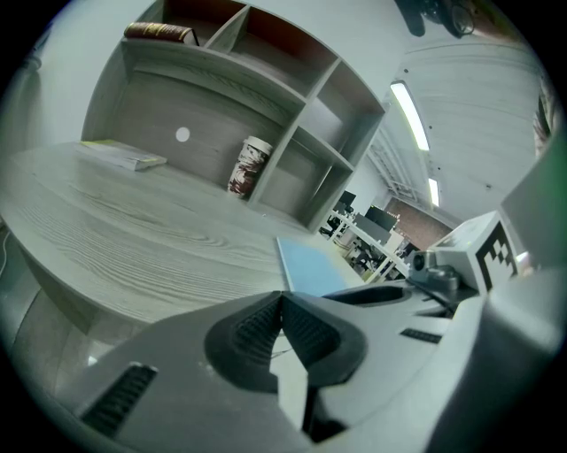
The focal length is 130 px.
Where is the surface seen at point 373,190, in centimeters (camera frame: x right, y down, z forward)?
(299.7, -118.4, 383.1)

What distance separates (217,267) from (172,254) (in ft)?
0.18

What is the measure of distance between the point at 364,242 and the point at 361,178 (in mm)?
2195

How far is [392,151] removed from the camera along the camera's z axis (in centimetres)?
234.6

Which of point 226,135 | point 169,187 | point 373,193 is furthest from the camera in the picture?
point 373,193

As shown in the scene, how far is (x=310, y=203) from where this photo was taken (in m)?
0.56

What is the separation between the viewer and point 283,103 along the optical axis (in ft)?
1.02

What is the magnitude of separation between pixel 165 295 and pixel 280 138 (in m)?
0.43

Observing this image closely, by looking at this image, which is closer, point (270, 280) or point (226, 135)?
point (270, 280)

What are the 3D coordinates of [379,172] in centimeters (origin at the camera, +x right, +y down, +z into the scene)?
(308.2, -170.4, 352.6)

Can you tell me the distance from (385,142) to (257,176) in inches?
134.86

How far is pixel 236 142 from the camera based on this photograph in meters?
0.39

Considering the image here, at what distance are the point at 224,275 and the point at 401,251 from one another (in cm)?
267.1

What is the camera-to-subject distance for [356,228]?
2251 mm

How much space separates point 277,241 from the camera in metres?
0.28

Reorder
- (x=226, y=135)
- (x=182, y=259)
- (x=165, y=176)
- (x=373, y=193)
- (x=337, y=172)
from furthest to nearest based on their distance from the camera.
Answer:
(x=373, y=193) → (x=337, y=172) → (x=226, y=135) → (x=165, y=176) → (x=182, y=259)

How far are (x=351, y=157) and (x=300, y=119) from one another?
0.25 metres

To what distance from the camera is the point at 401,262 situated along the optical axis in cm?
149.9

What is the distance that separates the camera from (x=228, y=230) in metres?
0.22

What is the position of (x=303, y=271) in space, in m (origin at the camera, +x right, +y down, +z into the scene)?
(0.038, 0.081, 0.232)

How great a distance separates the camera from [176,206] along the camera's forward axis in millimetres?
196

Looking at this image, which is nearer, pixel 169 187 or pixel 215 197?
pixel 169 187

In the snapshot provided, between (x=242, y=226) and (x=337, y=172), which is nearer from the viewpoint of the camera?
(x=242, y=226)
